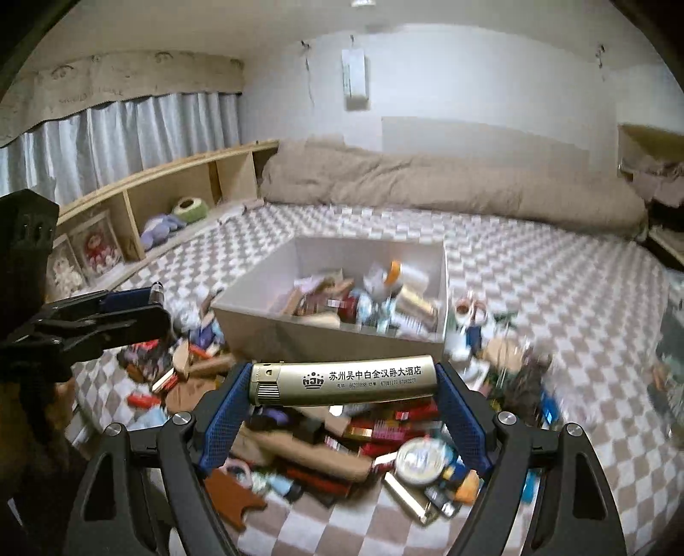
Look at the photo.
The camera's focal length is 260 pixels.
- Which is further into the scene, the spot at pixel (203, 350) or the spot at pixel (518, 292)?
A) the spot at pixel (518, 292)
B) the spot at pixel (203, 350)
- A
- What is the distance between the camera and the spot at pixel (240, 272)?
A) 65.9 centimeters
B) 42.7 centimeters
C) 101.7 centimeters
- A
- Compute the depth of the spot at pixel (287, 159) in camera coordinates.
A) 240.1 centimeters
B) 113.5 centimeters
- B
- Looking at this photo, what's the depth of the spot at pixel (408, 203)?
A) 216.5 centimeters
B) 101.8 centimeters
C) 460.1 centimeters
D) 977.8 centimeters
- B
- Check whether the spot at pixel (477, 320) lies at a greater depth than the spot at pixel (524, 140).
A) Yes
B) No
- B
- Any idea how far the spot at pixel (518, 292) is from the spot at pixel (524, 140)?
A) 161.2 centimeters
B) 101.9 centimeters
C) 403.5 centimeters
D) 255.0 centimeters
- B
